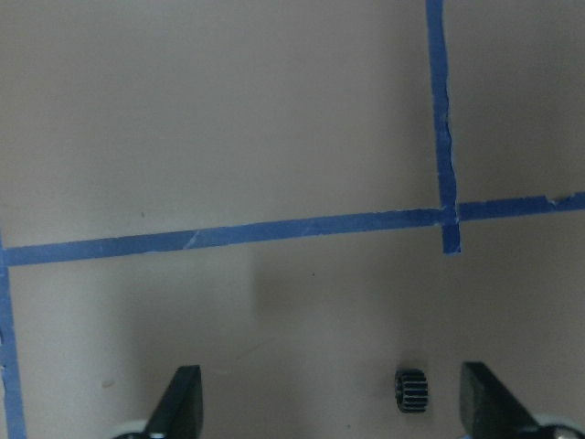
- pixel <155, 269> depth: 22.6 cm
- camera-to-pixel <467, 390> distance: 14.0 cm
- pixel <13, 310> range from camera: 22.4 cm
- pixel <542, 238> depth (from camera): 23.3 cm
- spatial distance pixel <358, 205> to pixel <271, 45>: 9.7 cm
- pixel <122, 47> depth estimate: 22.1 cm
